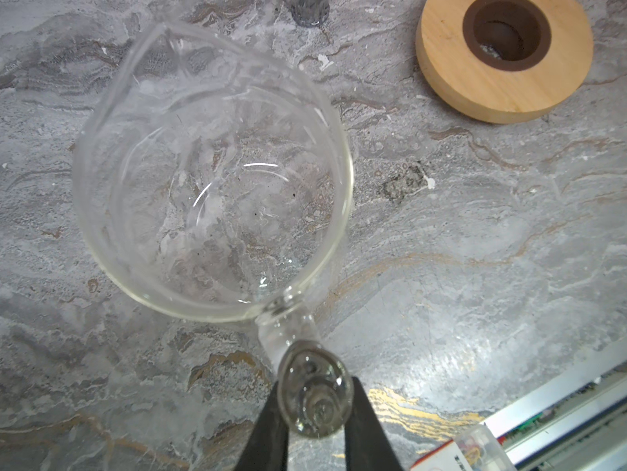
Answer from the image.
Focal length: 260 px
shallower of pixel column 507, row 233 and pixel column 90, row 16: pixel column 507, row 233
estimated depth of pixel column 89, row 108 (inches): 8.3
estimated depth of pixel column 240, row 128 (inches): 8.1
